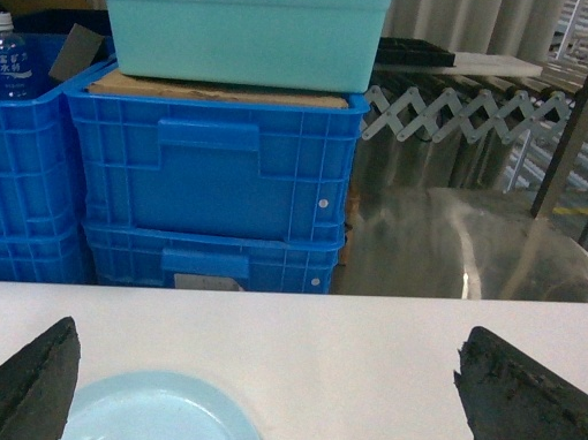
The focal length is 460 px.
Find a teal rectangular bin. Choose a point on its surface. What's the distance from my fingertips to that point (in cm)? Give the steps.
Where the fingertips would meet: at (268, 337), depth: about 10.1 cm
Teal rectangular bin: at (243, 32), depth: about 50.2 cm
Ahead = object depth - fingertip depth = 50.2 - 10.1 = 40.1 cm
Right of the fingertips: about 0.9 cm
Down from the fingertips: about -24.1 cm
Distance = sqrt(ahead^2 + right^2 + down^2) = sqrt(40.1^2 + 0.9^2 + (-24.1)^2) = 46.8 cm
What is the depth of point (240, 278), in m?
0.558
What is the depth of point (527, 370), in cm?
8.3
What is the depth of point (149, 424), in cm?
37.1
